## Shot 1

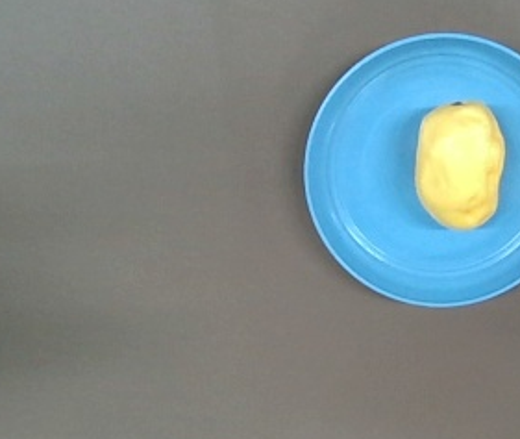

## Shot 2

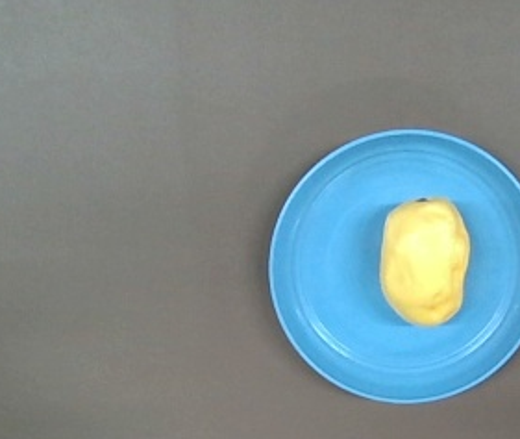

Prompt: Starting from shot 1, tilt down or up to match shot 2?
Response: up

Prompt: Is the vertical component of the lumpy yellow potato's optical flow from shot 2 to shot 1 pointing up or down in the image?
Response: up

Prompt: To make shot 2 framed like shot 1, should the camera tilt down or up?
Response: down

